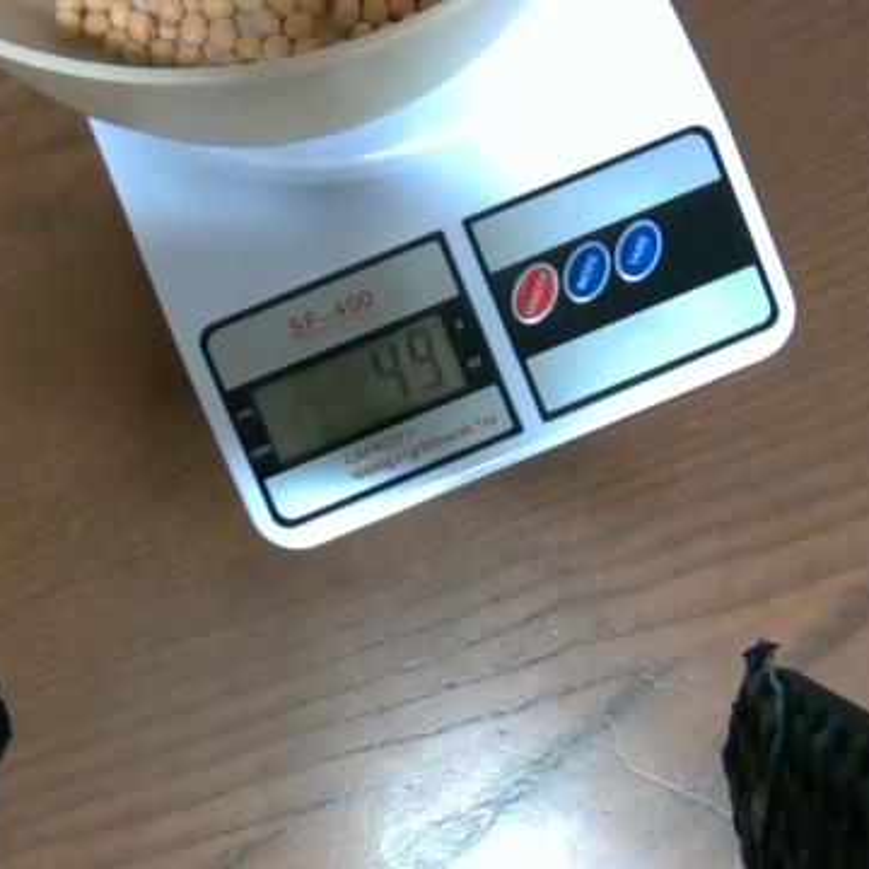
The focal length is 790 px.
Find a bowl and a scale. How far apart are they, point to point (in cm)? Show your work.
Bowl: at (286, 100), depth: about 12.9 cm
Scale: at (457, 278), depth: about 19.8 cm
Offset across the image: about 3.9 cm
Depth offset = 19.8 - 12.9 = 6.9 cm
Total distance = sqrt(offset across the image^2 + depth offset^2) = sqrt(3.9^2 + 6.9^2) = 7.9 cm
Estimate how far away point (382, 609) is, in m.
0.212
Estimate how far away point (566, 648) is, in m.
0.210
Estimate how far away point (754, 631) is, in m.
0.208
